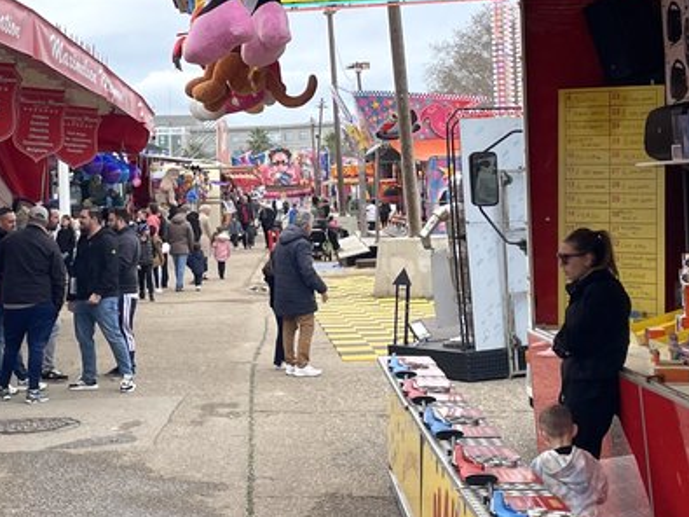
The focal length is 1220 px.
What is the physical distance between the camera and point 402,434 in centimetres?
647

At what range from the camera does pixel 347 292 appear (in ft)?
79.7

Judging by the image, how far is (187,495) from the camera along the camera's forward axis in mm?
7733

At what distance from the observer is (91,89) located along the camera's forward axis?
14.0 meters

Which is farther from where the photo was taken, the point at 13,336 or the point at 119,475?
the point at 13,336

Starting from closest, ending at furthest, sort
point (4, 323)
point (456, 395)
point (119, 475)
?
point (456, 395), point (119, 475), point (4, 323)

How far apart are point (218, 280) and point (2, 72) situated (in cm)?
1582

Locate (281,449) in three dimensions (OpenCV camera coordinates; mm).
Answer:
(-472, 1397, 9105)

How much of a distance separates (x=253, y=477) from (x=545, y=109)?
308 cm

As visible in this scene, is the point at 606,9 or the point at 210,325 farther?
the point at 210,325

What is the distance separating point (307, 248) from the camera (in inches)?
509

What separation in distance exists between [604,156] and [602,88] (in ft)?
1.31

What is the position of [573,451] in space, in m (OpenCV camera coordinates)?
(1.01, 0.85, 5.61)

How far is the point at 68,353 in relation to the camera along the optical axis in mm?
14860

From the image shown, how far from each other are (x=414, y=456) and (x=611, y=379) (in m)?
1.04

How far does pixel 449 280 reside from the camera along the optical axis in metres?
14.1

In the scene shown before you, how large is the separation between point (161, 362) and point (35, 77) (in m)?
4.65

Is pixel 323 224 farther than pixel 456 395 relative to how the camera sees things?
Yes

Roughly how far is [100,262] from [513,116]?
426 centimetres

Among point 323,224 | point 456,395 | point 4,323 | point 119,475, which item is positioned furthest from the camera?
point 323,224

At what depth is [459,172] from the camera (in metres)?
12.1

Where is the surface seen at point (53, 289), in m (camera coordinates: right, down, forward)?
(-2.69, 0.28, 11.19)

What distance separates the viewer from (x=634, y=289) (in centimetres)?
730
